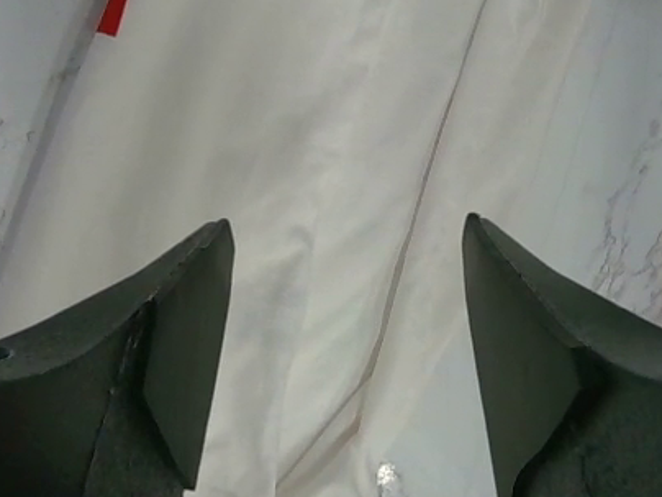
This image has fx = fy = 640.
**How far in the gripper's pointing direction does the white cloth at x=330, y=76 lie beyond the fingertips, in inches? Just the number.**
5.4

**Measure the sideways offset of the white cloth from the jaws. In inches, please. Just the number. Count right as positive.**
-0.3

